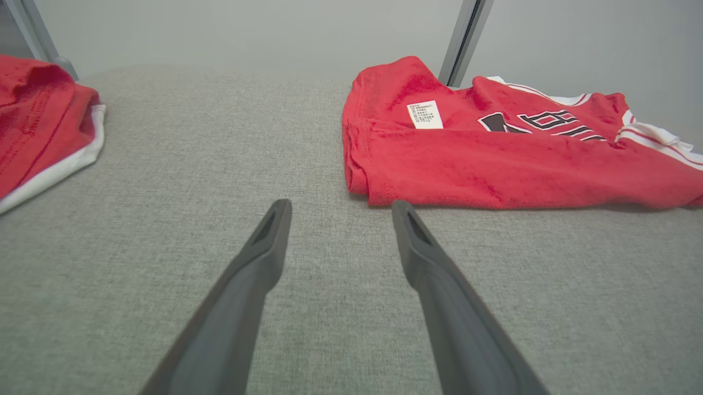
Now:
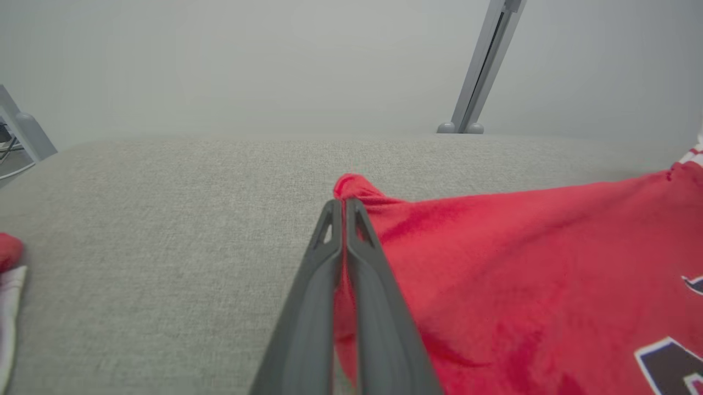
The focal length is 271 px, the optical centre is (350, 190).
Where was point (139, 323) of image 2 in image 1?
[182, 131]
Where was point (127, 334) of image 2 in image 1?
[175, 134]
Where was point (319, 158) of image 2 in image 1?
[308, 78]
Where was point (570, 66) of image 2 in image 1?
[539, 46]
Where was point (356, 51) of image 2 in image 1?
[352, 20]
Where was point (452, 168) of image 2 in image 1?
hidden
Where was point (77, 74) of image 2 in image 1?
[111, 25]
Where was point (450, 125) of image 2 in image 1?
hidden
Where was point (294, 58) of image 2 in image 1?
[299, 23]
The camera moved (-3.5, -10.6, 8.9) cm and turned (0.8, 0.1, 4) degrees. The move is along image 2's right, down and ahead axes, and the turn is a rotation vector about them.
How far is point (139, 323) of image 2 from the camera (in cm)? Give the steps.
Same point in image 1: (182, 131)
Lens distortion: too large to triangulate
Depth ≈ 13.6 cm
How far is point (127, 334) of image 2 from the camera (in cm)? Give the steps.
Same point in image 1: (175, 134)
Lens distortion: too large to triangulate
Depth ≈ 13.2 cm
